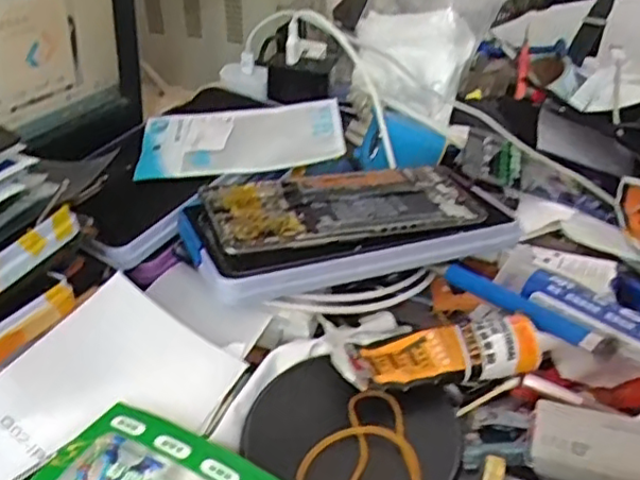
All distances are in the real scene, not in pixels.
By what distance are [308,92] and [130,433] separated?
12.36 inches

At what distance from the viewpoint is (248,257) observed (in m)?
0.348

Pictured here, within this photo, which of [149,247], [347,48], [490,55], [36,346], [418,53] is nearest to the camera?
[36,346]

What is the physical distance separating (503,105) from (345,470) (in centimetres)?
38.2

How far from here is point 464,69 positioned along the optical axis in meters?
0.578

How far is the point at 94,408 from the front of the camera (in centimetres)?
29.9

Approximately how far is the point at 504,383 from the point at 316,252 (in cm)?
11.9

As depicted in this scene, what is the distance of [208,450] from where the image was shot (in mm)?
278

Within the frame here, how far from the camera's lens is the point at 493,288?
0.361 m

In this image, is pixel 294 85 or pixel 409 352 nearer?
pixel 409 352

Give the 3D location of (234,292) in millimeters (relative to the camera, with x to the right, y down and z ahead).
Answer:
(-43, 26, 331)

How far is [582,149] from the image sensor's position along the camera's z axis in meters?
0.507

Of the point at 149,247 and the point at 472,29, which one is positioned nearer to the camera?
the point at 149,247

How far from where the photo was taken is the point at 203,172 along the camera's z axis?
43.0cm

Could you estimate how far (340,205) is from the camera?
39.5cm

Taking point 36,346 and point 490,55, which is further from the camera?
point 490,55

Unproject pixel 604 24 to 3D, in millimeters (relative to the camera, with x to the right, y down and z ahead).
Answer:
(284, -215, 662)

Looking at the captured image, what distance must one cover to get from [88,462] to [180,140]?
0.246m

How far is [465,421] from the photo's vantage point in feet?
1.063

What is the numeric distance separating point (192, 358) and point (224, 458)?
6.6 cm

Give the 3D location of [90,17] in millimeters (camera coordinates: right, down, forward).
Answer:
(-147, -143, 424)

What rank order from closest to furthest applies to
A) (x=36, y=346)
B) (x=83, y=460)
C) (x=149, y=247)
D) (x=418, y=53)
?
1. (x=83, y=460)
2. (x=36, y=346)
3. (x=149, y=247)
4. (x=418, y=53)

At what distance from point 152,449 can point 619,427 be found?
20.0cm
